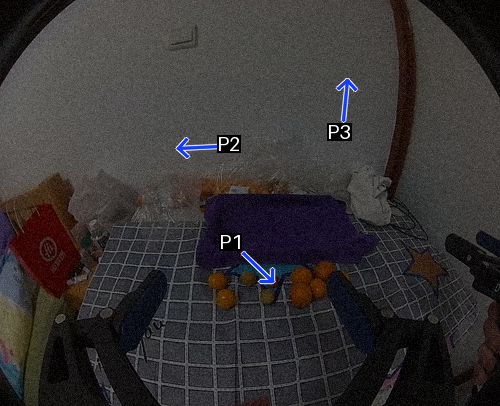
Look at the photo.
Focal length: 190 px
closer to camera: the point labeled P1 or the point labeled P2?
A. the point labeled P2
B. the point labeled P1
B
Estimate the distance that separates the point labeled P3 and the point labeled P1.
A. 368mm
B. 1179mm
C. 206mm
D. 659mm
D
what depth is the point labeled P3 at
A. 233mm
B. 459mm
B
